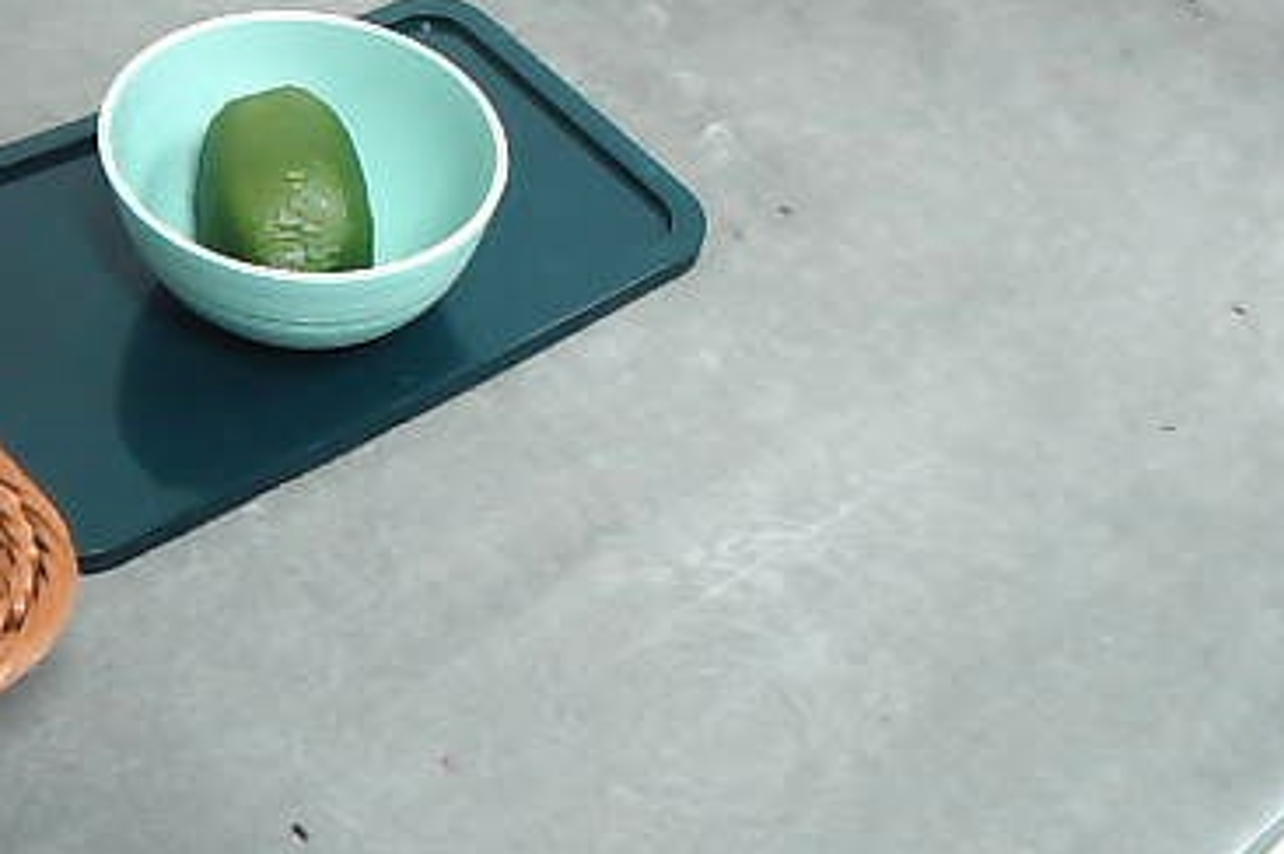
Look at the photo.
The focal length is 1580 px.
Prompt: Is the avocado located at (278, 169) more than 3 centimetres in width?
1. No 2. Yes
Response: 2.

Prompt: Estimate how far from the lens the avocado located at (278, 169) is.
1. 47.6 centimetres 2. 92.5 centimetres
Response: 1.

